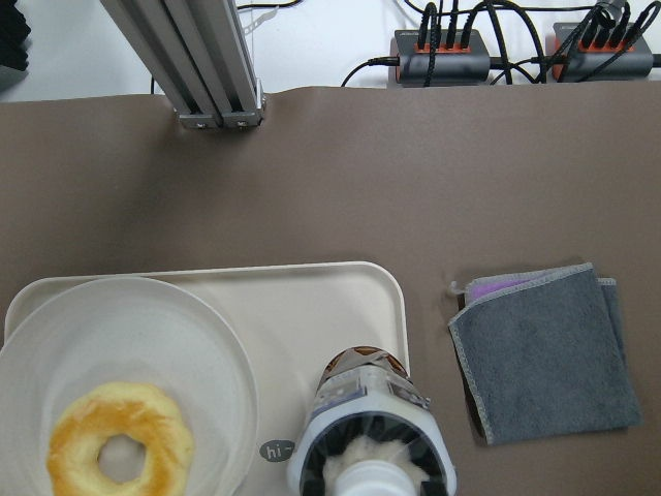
From this vantage point, how far off is the tray at (310, 309) (cm)? -> about 37.8 cm
From this vantage point, how far off is pixel (22, 209) (cm)? -> about 38.5 cm
From this vantage point, how far off is pixel (90, 293) (cm)? -> about 36.3 cm
From this vantage point, how far off is pixel (97, 126) (cm)? -> about 39.7 cm
From this vantage point, how far off is pixel (29, 378) (cm)? -> about 35.8 cm
From this vantage point, how far off is pixel (28, 186) (cm)? -> about 38.8 cm
